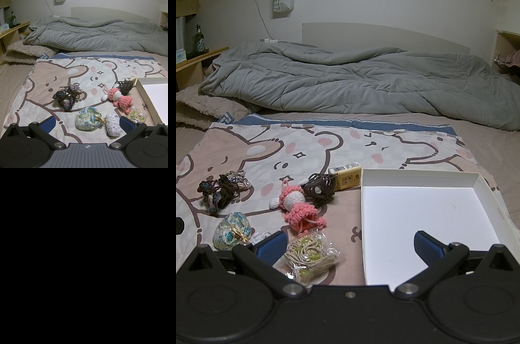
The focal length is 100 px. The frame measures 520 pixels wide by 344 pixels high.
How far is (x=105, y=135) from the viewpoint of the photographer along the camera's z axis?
0.907 feet

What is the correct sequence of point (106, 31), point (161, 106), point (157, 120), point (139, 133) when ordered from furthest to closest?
point (106, 31) > point (161, 106) > point (157, 120) > point (139, 133)

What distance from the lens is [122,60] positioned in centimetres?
62.9

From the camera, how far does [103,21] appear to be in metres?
0.952

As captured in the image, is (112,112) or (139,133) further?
(112,112)

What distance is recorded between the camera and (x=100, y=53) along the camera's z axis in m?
0.761

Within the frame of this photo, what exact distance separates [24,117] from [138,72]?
0.654 m

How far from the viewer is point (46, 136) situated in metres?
0.068

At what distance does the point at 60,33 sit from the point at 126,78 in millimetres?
612

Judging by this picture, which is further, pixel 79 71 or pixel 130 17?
pixel 130 17

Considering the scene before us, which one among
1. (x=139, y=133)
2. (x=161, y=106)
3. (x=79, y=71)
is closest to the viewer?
(x=139, y=133)

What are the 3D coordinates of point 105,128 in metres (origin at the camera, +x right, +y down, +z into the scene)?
(0.072, 0.148, 0.297)

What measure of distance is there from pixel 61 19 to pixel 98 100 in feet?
3.001

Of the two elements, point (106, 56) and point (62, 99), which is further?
point (106, 56)

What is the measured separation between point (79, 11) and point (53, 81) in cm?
102.8

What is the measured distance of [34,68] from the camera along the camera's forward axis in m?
0.554

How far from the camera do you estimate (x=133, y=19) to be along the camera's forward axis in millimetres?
1014

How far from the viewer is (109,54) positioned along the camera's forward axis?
2.385 ft

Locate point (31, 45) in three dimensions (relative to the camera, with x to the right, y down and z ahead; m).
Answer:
(-0.403, -0.308, 0.632)

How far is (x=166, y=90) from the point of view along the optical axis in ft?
1.347

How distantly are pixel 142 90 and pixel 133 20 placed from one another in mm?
1222

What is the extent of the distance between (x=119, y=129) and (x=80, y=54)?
0.631 meters

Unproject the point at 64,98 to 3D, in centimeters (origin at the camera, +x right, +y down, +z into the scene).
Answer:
(-7.2, 5.4, 35.0)
